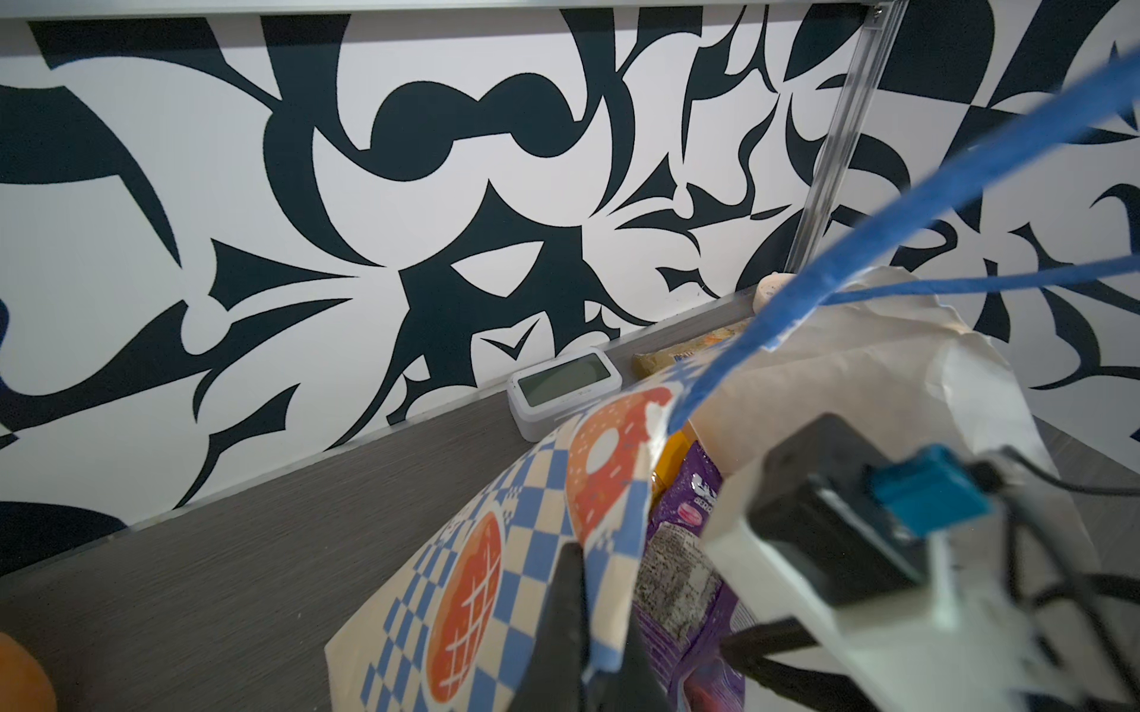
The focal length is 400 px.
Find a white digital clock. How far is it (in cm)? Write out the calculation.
Position in the image: (556, 387)
Endpoints: (512, 415), (606, 357)
Span in pixels = sqrt((606 - 512)**2 + (415 - 357)**2) = 110 px
True span ~ 14.2 cm
Depth = focal length * true span / span in pixels = 400 * 14.2 / 110 = 51.6 cm
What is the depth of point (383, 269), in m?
0.44
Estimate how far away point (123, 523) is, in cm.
42.4
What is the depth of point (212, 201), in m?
0.34
